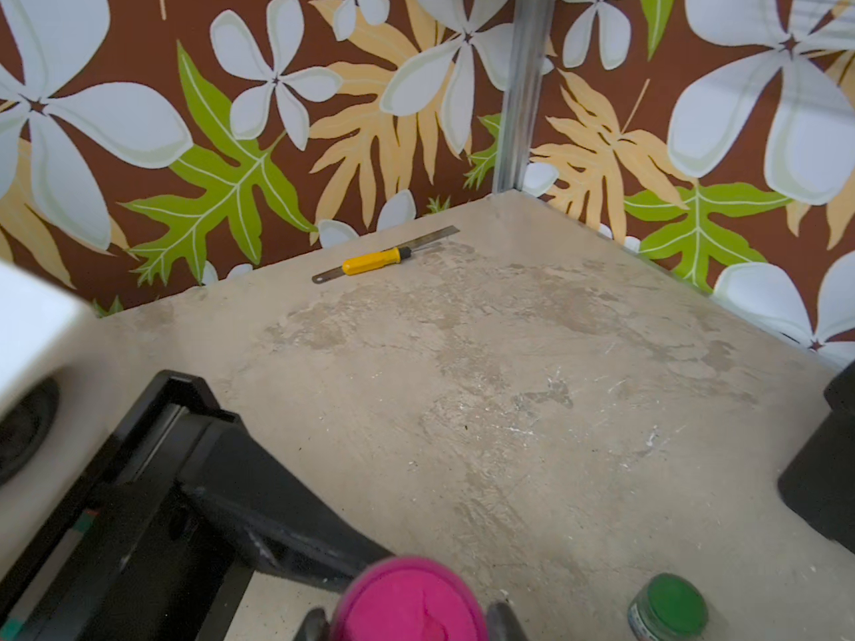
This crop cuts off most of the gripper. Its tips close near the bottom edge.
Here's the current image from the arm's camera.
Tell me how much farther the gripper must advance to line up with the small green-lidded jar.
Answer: 0.112 m
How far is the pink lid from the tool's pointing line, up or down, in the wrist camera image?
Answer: 0.006 m up
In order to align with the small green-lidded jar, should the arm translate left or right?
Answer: right
